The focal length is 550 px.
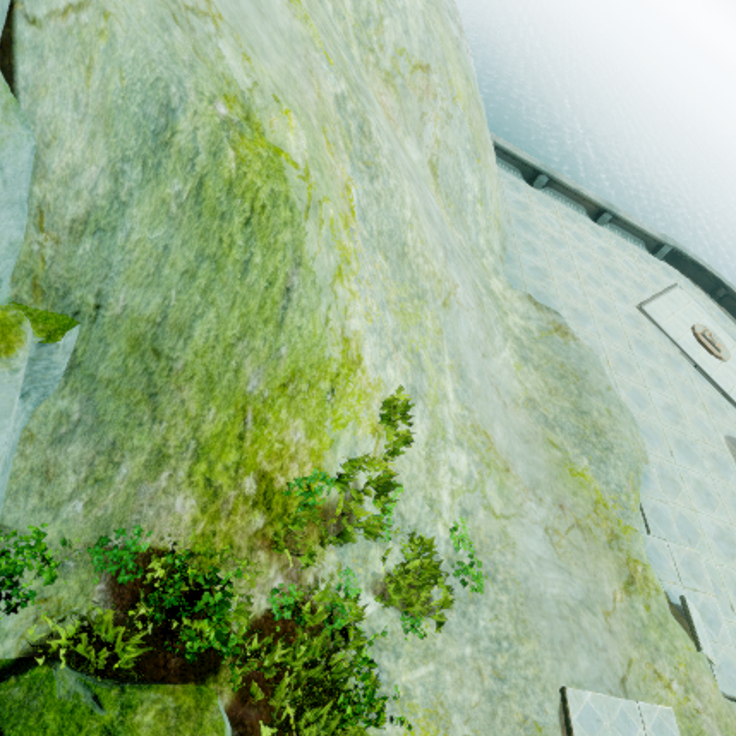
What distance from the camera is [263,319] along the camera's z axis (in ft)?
19.2

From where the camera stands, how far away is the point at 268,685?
233 inches

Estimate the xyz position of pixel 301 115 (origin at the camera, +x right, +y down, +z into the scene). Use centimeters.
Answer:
(-73, -279, 625)

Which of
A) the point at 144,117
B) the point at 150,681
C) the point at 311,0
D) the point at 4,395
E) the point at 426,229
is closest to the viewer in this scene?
the point at 4,395

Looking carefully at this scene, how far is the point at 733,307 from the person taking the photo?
2628 cm

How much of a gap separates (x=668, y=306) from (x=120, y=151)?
23.2 meters

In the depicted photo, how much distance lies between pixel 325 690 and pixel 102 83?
6493mm

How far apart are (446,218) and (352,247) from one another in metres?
7.94

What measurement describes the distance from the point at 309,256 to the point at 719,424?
58.6ft

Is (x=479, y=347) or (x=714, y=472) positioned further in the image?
(x=714, y=472)

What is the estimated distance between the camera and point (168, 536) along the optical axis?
595 cm

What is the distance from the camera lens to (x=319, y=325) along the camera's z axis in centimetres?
638

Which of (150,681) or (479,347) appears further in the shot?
(479,347)

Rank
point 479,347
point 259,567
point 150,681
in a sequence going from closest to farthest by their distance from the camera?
point 150,681, point 259,567, point 479,347

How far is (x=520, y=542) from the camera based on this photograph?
991 cm

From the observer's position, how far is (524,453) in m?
11.5

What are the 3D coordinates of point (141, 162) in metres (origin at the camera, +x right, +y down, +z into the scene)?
(-1.87, -1.70, 4.70)

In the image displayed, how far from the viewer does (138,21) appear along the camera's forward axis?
4.40 metres

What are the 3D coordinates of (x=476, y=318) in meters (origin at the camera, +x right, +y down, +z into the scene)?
(2.46, -1.10, 12.35)

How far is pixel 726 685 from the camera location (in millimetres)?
10690

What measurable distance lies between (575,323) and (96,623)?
52.9ft

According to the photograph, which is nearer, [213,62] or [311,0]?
[213,62]

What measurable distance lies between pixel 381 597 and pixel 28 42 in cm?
695
